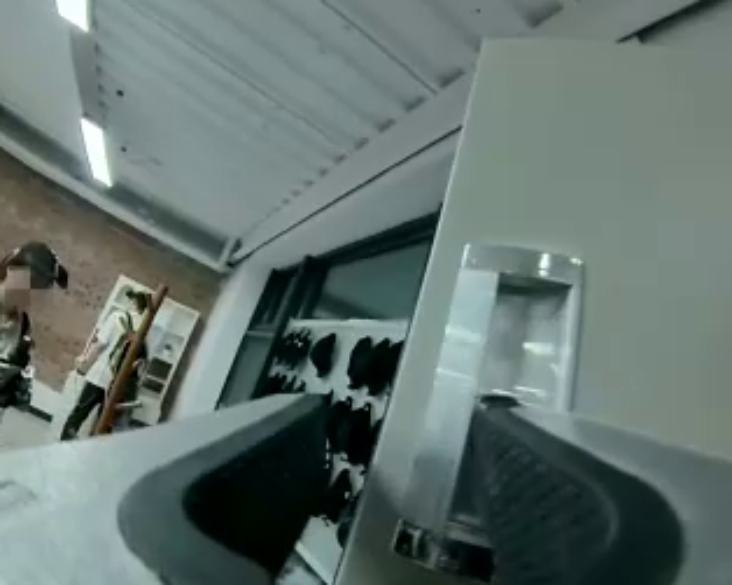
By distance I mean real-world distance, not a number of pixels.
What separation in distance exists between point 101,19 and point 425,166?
210.2cm

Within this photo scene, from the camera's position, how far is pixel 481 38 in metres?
1.076

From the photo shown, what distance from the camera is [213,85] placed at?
1.778 m

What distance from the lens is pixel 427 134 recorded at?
1428 mm

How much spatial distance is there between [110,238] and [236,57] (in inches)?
133.04

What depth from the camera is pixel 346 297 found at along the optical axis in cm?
251.9

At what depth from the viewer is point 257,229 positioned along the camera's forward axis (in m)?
3.699

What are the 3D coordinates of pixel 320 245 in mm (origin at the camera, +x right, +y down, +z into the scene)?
(-369, -368, 2816)

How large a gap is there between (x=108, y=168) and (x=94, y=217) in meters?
1.642

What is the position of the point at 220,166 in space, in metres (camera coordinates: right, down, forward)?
(-1.221, -0.997, 2.683)

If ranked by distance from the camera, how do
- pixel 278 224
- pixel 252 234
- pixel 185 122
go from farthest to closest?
pixel 252 234
pixel 278 224
pixel 185 122

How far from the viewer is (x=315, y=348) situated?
2200 millimetres

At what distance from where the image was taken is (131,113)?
2.285 metres

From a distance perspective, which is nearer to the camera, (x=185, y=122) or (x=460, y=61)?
(x=460, y=61)

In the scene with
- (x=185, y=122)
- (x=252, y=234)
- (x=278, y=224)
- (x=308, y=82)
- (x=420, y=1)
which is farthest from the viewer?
(x=252, y=234)

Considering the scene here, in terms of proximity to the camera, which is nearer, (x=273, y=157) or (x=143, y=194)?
(x=273, y=157)

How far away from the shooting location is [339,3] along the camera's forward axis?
3.609ft

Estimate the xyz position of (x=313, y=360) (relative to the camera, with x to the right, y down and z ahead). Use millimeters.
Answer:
(-320, 416, 2179)

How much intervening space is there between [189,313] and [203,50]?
334.4cm

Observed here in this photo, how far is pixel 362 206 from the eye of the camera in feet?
6.528

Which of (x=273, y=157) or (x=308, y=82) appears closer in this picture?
(x=308, y=82)

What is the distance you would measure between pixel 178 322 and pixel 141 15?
346.5cm

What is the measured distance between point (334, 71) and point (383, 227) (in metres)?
0.984
